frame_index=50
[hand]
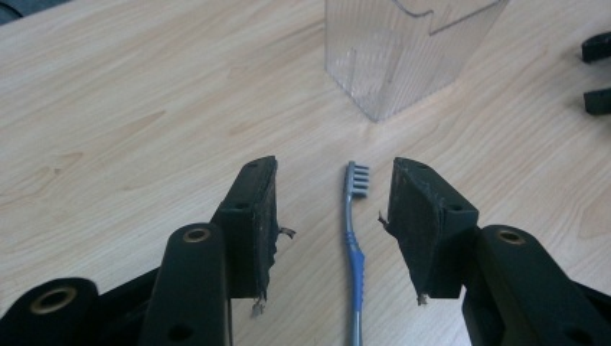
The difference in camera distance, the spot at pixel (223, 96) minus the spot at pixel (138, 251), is 6.3 centimeters.
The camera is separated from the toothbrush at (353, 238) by 21.2 centimeters.
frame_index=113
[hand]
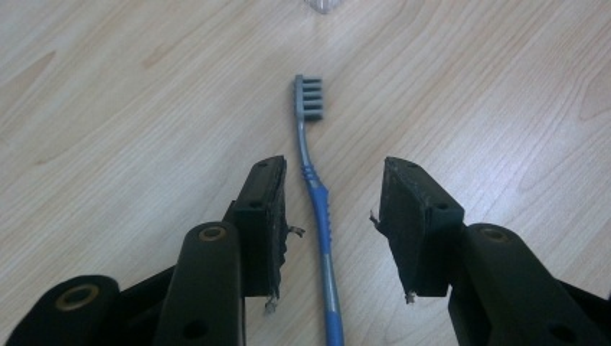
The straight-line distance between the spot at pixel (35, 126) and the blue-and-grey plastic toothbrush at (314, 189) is 18.4 centimeters.
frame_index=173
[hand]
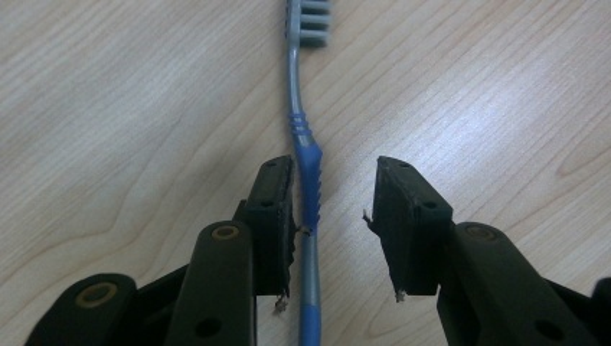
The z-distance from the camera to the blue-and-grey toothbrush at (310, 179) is 13.1 centimeters.
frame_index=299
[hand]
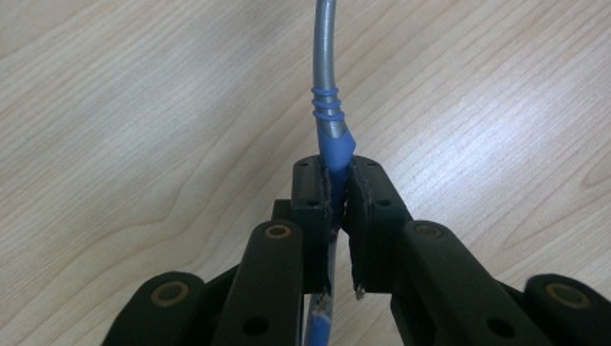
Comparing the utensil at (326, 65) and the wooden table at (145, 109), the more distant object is the wooden table.
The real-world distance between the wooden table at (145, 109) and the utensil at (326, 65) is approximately 10.1 centimeters.
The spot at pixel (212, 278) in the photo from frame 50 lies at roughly 5.9 centimeters from the camera.
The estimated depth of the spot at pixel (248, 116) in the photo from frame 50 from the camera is 26.8 centimeters.
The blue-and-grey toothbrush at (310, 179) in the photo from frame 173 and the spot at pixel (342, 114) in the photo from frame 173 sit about 3.2 centimeters from each other.
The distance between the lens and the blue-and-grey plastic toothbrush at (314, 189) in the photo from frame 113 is 17.8 centimeters.
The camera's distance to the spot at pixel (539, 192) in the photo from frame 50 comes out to 24.0 centimeters.
